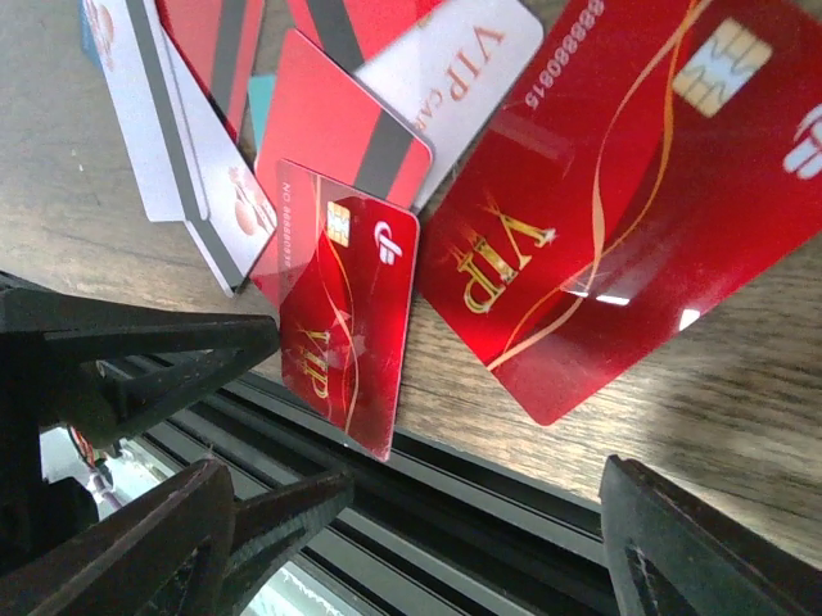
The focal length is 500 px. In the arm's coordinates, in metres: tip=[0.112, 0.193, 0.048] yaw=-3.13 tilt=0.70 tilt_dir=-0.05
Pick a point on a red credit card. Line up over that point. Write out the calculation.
Red credit card: pixel (637, 180)
Spot straight below the gripper: (515, 405)
Offset right in the image: about 0.020 m
Offset up in the image: about 0.055 m
Image right, in the arm's axes = (cos(yaw), sin(yaw)) = (cos(-3.13), sin(-3.13)) = (-1.000, -0.012)
Image up, in the arm's axes = (-sin(yaw), cos(yaw)) = (0.012, -1.000)
Move = offset right * image right + offset up * image up = 0.020 * (-1.000, -0.012) + 0.055 * (0.012, -1.000) = (-0.019, -0.055) m
Target = tip + move = (0.112, 0.193) + (-0.019, -0.055) = (0.093, 0.138) m
Distance to move = sqrt((-0.019)^2 + (-0.055)^2) = 0.058 m
Lined up to begin with (within 0.02 m)? 0.058 >= 0.02, so no
